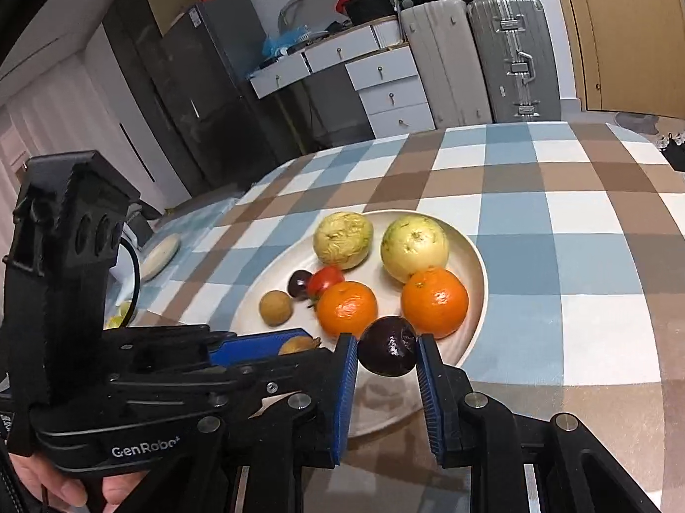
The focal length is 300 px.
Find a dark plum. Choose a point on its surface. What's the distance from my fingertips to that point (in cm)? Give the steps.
Where the fingertips would meet: at (387, 354), depth ≈ 12.9 cm
Dark plum: at (387, 347), depth ≈ 12.0 cm
Forward = object depth - fingertip depth = 12.0 - 12.9 = -0.9 cm
Right of the fingertips ≈ 0.0 cm
Down from the fingertips ≈ -0.6 cm
Straight-line distance = √(forward² + right² + down²) = √((-0.9)² + 0.0² + (-0.6)²) = 1.1 cm
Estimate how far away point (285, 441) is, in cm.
6.3
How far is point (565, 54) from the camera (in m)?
1.250
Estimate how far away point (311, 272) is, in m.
0.269
